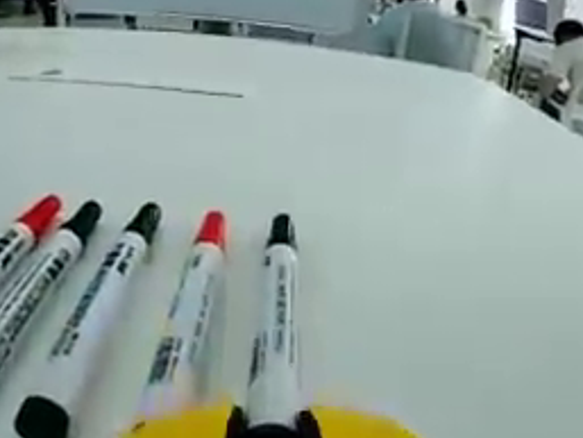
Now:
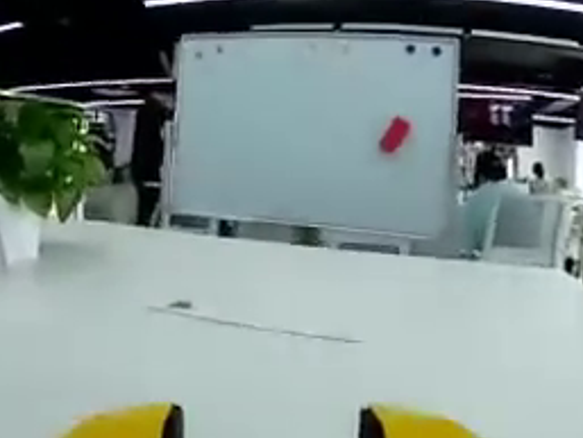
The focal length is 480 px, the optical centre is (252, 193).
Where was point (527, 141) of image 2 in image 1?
out of view
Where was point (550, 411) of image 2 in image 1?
[472, 176]
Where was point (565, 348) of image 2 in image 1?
[487, 128]
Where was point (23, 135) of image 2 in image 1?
out of view
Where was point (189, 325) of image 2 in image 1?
[52, 88]
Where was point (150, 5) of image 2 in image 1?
out of view
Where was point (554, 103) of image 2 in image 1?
out of view
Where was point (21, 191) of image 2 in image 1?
out of view
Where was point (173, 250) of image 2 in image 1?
[59, 39]
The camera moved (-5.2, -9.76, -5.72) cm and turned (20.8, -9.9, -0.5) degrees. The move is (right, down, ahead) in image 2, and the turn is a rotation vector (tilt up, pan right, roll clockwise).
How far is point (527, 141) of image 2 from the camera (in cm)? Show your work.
Match in image 1: out of view, so can't triangulate
Depth by eye ~ 297.8 cm
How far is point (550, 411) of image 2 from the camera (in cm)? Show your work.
Match in image 1: (472, 176)
Lens distortion: too large to triangulate
Depth by eye ~ 34.6 cm
